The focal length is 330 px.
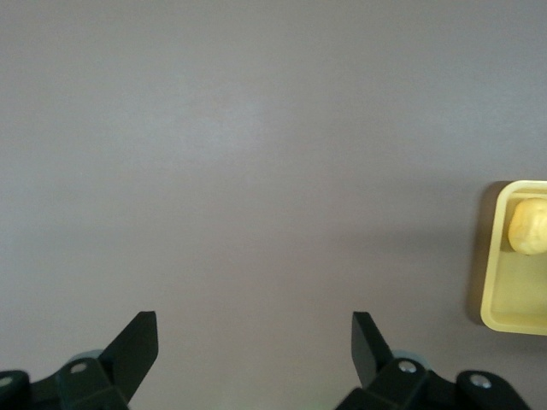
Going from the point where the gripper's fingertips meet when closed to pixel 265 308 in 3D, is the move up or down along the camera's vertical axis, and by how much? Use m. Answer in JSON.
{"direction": "down", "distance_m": 0.130}

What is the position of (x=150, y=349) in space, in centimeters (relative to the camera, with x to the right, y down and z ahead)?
(-5.5, 6.2, 14.5)

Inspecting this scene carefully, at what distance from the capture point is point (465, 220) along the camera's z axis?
22.07 inches

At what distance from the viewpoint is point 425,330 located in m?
0.599

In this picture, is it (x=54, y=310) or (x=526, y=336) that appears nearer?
(x=526, y=336)

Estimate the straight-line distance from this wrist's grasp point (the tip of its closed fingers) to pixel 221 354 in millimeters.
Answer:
560

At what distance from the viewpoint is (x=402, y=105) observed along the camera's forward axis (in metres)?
0.545

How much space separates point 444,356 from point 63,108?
2.791 ft

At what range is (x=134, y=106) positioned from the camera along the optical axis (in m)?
0.607

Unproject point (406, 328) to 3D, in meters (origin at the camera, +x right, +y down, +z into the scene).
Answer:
(0.239, 0.220, 0.604)

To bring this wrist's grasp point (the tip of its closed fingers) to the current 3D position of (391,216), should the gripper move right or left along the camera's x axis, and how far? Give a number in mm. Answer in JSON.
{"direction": "right", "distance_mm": 210}

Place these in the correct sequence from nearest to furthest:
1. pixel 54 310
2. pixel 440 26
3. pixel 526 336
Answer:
1. pixel 440 26
2. pixel 526 336
3. pixel 54 310

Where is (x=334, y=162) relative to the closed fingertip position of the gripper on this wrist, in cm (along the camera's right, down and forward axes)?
(11.2, -14.2, 41.0)

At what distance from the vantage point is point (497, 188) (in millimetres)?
546

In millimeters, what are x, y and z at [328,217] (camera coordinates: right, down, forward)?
(93, 16, 591)

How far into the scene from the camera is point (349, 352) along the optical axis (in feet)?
2.054

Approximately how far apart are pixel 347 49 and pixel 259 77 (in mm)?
153

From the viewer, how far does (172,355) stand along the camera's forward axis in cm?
68.2

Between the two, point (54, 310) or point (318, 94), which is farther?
point (54, 310)

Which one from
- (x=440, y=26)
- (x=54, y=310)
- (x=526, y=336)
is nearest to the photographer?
(x=440, y=26)

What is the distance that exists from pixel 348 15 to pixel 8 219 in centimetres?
77.0

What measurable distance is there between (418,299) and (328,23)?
50.0cm

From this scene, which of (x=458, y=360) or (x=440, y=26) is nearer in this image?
(x=440, y=26)

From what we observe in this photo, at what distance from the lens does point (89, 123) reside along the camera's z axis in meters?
0.625

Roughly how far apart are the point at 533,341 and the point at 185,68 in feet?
2.549

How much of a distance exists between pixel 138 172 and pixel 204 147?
0.141 meters

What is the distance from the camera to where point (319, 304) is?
0.619m
